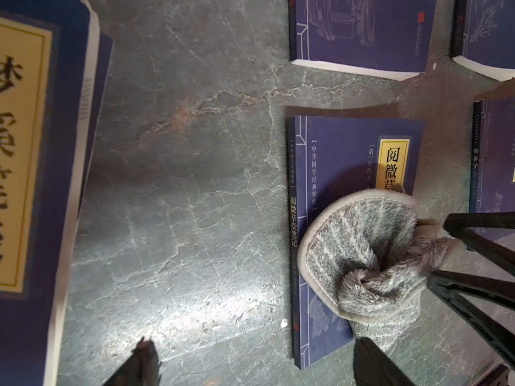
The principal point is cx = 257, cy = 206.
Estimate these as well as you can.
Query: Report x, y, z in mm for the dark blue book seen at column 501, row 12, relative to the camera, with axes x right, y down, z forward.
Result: (276, -206, 286)
